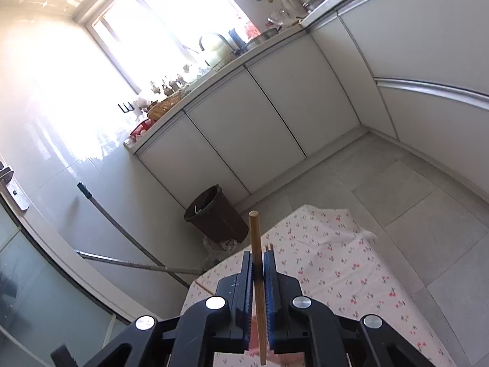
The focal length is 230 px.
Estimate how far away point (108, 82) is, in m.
1.25
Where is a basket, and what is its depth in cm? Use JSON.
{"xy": [157, 112], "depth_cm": 118.1}
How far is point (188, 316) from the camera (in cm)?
7.0
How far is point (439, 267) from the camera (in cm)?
49.0
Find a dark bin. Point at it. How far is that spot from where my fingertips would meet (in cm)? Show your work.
Where the fingertips would meet: at (260, 265), depth ≈ 12.9 cm
Dark bin: at (210, 213), depth ≈ 109.8 cm
Forward = object depth − fingertip depth = 109.8 − 12.9 = 96.9 cm
Right of the fingertips ≈ -23.8 cm
Down from the fingertips ≈ 1.3 cm
Straight-line distance = √(forward² + right² + down²) = √(96.9² + (-23.8)² + 1.3²) = 99.8 cm
